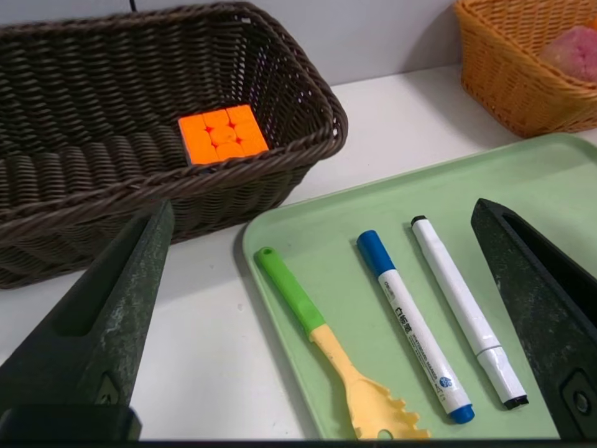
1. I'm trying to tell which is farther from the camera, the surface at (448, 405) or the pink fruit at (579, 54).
The pink fruit at (579, 54).
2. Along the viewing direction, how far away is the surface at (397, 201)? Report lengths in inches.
About 14.0 inches.
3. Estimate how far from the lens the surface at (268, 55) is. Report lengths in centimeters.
About 34.2 centimeters.
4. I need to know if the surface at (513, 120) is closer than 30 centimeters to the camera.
No.
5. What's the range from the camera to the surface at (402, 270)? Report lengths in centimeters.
About 31.3 centimeters.
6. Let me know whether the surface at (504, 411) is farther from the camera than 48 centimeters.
No.
